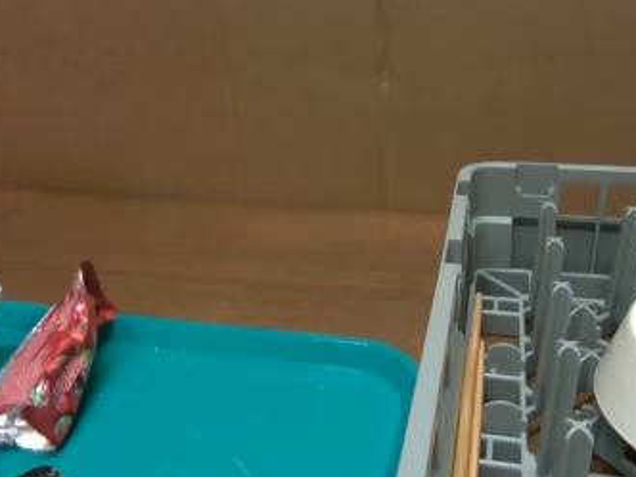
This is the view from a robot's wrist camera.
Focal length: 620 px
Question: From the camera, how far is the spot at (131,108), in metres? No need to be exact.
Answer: 0.67 m

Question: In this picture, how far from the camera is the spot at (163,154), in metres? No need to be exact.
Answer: 0.68 m

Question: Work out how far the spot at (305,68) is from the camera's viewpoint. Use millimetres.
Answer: 595 mm

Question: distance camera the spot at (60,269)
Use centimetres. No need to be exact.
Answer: 56 cm

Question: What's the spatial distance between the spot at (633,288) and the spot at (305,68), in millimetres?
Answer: 355 mm

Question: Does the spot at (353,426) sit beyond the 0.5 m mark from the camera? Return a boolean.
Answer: false

